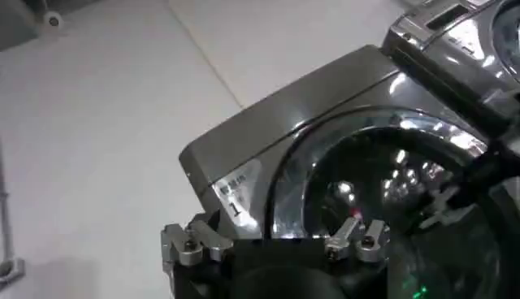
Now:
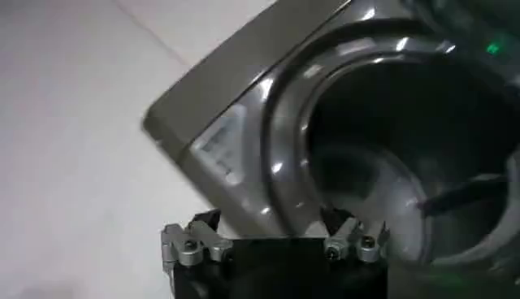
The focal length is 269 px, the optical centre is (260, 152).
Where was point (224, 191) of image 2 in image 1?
[231, 229]
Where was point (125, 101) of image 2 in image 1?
[169, 112]
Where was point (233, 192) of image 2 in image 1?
[239, 231]
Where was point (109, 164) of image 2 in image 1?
[144, 166]
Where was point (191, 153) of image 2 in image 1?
[211, 190]
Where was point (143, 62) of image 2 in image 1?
[191, 80]
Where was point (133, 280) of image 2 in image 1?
[143, 275]
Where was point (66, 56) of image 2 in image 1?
[129, 63]
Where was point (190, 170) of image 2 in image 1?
[208, 204]
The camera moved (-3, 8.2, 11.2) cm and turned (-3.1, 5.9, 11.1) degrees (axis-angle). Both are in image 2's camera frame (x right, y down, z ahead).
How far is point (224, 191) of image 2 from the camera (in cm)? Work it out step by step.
Match in image 1: (231, 229)
Lens distortion: small
With the camera's turn undone = (231, 229) rotated by (3.1, -5.9, -11.1) degrees = (217, 221)
Disparity in y = 221 − 191 = 30 px
Pixels from centre = 221 − 152 = 69 px
Depth = (focal length × move down − pixels from centre × move ahead) / disparity = (269 × 8.2 − 69 × 11.2) / 30 = (2205.8 − 772.8) / 30 = 1433 / 30 = 47.8 cm
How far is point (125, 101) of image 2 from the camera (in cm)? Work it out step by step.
Match in image 1: (169, 112)
Lens distortion: small
With the camera's turn undone = (169, 112) rotated by (3.1, -5.9, -11.1) degrees = (128, 117)
Disparity in y = 117 − 101 = 16 px
Pixels from centre = 117 − 152 = -35 px
Depth = (focal length × move down − pixels from centre × move ahead) / disparity = (269 × 8.2 − (-35) × 11.2) / 16 = (2205.8 − (-392)) / 16 = 2597.8 / 16 = 162.4 cm
